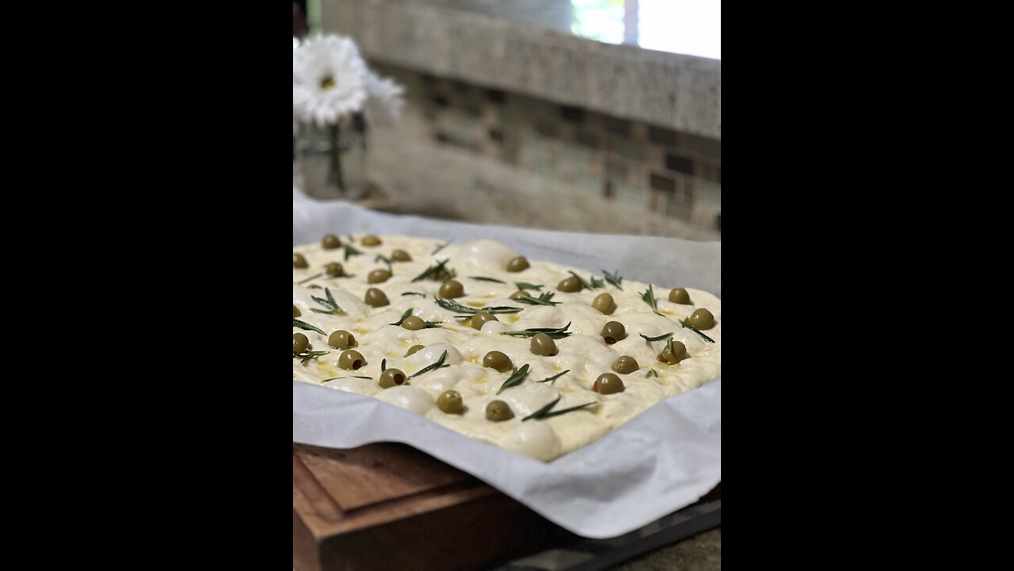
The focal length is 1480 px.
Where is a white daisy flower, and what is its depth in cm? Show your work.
Position in the image: (328, 80)
Edge pixels: (321, 126), (333, 36)
Span in the image = sqrt((333 - 321)^2 + (126 - 36)^2) = 91 px
Real span: about 9.5 cm
Distance from the camera = focal length * real span / span in the image = 1480 * 9.5 / 91 = 154.5 cm
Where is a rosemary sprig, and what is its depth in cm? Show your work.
Position in the image: (474, 310)
Edge pixels: (437, 304), (520, 310)
Span in the image = sqrt((520 - 437)^2 + (310 - 304)^2) = 83 px
Real span: about 6.6 cm
Distance from the camera = focal length * real span / span in the image = 1480 * 6.6 / 83 = 117.7 cm
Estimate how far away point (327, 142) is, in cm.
160.8
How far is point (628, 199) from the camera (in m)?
1.687
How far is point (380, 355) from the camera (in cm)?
109.9
